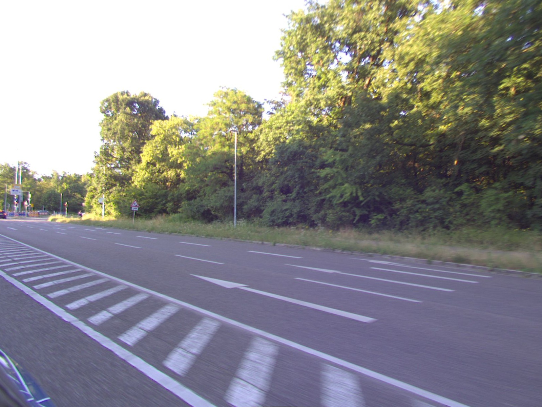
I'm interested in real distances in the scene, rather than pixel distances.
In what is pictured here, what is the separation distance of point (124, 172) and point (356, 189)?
47420 millimetres

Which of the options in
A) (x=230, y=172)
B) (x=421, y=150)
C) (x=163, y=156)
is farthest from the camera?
(x=163, y=156)

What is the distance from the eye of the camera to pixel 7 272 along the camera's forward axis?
8.24m

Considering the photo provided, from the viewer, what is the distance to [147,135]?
57.1 metres

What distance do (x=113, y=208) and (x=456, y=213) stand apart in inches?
1906

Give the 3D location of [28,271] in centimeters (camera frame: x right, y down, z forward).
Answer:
(-579, 158, 832)

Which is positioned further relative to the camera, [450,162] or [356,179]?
[450,162]

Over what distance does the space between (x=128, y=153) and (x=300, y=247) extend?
146 ft

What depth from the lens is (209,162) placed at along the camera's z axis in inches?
1316

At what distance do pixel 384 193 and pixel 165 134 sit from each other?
4266 cm

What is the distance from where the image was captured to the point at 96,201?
55591 mm

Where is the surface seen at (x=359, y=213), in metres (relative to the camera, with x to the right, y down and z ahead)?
(5.41, 0.59, 20.39)

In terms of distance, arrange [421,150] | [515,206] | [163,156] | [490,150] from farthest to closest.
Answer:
1. [163,156]
2. [421,150]
3. [490,150]
4. [515,206]

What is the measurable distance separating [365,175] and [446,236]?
604 cm

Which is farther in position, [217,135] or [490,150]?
[217,135]

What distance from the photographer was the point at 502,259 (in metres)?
10.5

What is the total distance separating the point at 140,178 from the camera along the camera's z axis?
51026 mm

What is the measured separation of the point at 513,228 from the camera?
15806 mm

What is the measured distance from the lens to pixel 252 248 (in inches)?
653

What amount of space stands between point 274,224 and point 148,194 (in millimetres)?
27662

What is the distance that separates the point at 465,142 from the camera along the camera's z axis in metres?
22.0

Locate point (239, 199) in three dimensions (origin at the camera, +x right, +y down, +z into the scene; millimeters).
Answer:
(-2918, -390, 31403)
